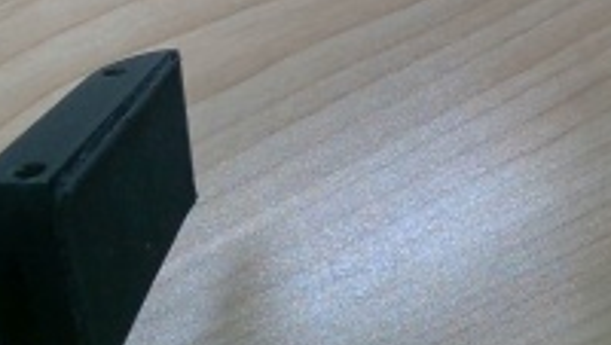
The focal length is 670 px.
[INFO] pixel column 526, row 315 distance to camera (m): 0.117
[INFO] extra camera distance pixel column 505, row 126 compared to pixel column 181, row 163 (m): 0.028
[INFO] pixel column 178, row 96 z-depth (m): 0.103
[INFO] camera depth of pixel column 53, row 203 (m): 0.072
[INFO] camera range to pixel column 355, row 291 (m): 0.122
